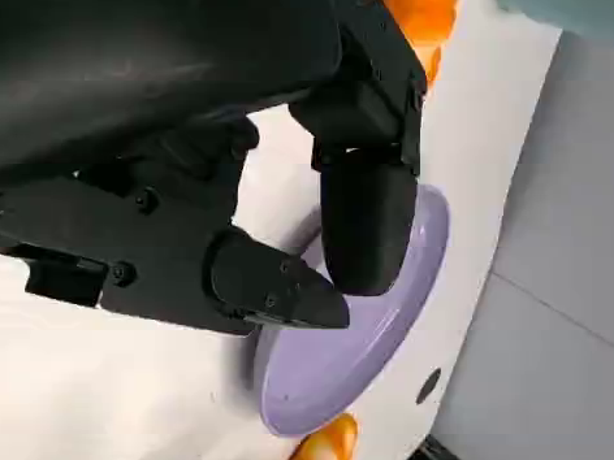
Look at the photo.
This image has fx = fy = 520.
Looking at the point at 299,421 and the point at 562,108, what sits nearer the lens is the point at 299,421.
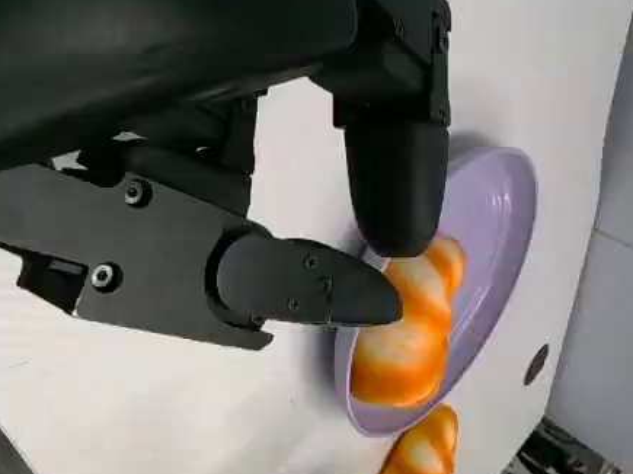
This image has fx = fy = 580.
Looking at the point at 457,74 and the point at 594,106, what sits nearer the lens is the point at 457,74.
